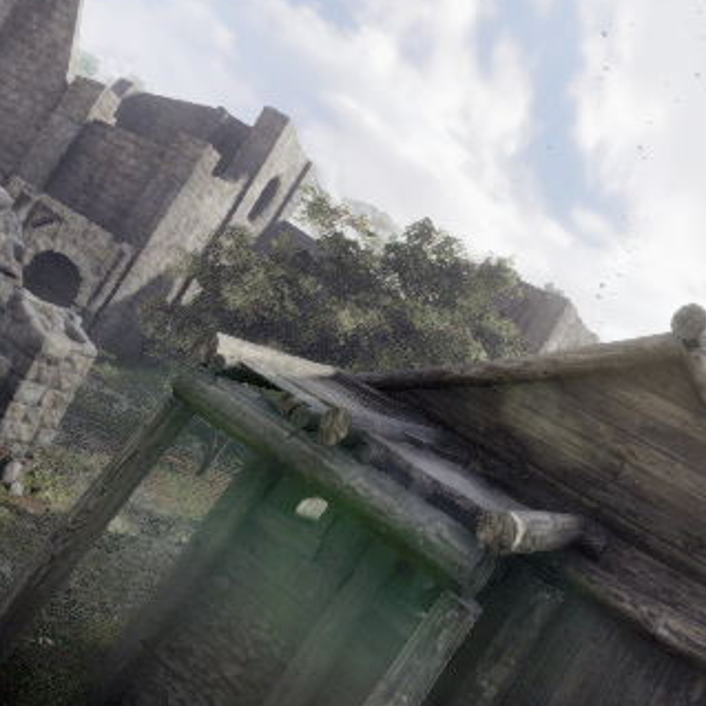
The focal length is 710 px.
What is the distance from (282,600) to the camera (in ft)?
31.6

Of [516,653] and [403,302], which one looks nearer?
[516,653]

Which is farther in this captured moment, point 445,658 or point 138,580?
point 138,580

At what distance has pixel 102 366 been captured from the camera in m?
30.0

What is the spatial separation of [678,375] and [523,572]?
3070 mm

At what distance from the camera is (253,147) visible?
3743 cm

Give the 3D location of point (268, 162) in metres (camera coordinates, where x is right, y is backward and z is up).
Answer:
(-3.63, -37.56, 8.98)

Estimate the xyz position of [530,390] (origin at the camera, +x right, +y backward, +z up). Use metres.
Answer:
(2.36, -9.11, -0.51)

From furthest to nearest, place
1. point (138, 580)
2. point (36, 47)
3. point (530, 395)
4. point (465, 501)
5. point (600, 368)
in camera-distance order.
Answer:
point (36, 47) → point (138, 580) → point (530, 395) → point (600, 368) → point (465, 501)

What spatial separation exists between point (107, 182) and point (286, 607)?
27.6m

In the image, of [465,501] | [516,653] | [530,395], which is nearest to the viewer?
[465,501]

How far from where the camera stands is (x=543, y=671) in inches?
299

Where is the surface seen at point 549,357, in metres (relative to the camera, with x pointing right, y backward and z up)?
(2.57, -8.92, -0.07)

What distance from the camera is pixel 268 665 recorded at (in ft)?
30.7

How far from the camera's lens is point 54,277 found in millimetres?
31970

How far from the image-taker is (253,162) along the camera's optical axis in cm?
3730

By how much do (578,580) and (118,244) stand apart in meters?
27.5

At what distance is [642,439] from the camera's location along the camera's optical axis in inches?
317

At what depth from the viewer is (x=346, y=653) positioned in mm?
8803

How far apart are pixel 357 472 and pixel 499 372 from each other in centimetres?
286

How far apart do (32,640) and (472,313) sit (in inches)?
790

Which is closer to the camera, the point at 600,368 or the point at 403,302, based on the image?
the point at 600,368

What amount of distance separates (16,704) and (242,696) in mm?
2567
